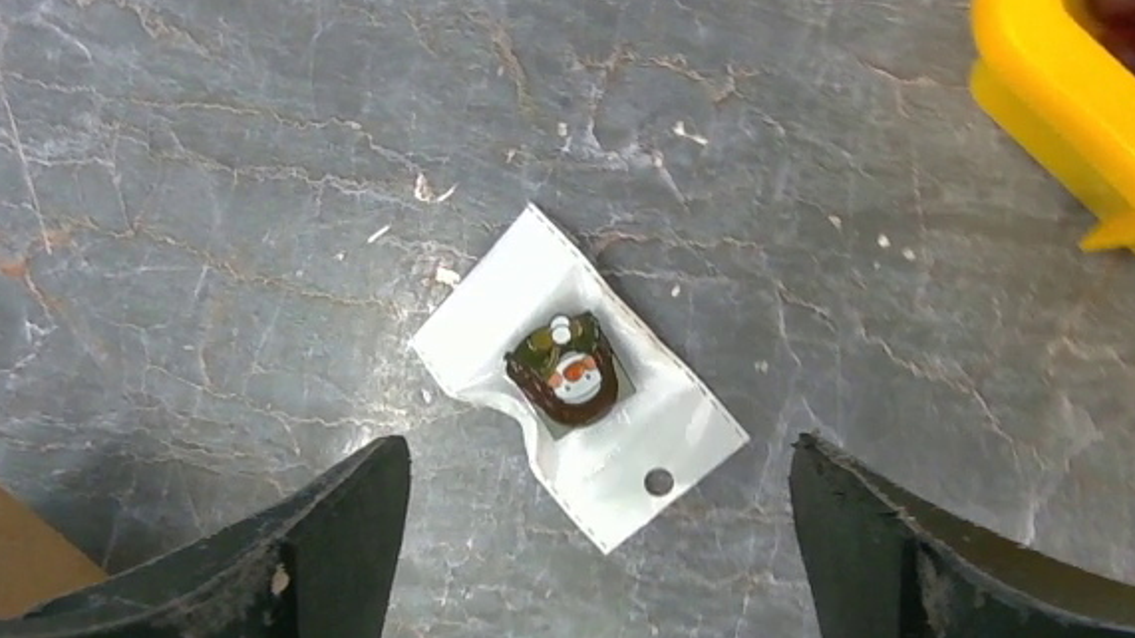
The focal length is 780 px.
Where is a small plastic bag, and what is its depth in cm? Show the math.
Pixel: (535, 340)
Opposite edges: (468, 276), (683, 494)
Span in pixels = sqrt((683 - 468)^2 + (494 - 276)^2) = 306 px
Actual span: about 8.3 cm
Depth = focal length * actual span / span in pixels = 780 * 8.3 / 306 = 21.2 cm
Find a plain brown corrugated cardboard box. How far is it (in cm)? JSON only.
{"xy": [30, 567], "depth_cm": 19.3}
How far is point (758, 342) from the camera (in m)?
0.207
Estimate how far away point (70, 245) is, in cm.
22.8
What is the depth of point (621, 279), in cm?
21.0
